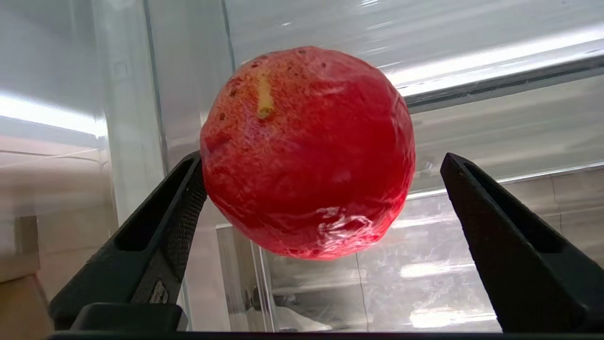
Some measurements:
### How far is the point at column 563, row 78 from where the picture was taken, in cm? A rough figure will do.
20

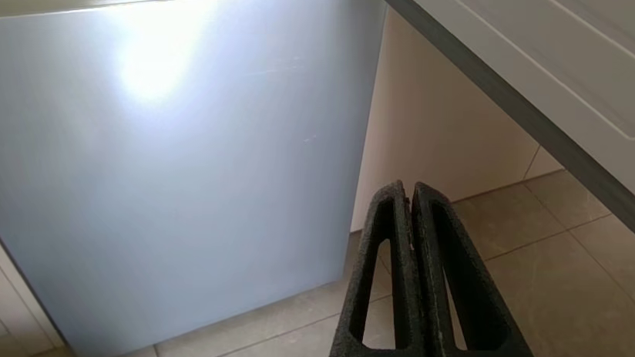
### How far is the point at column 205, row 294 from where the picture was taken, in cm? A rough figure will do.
109

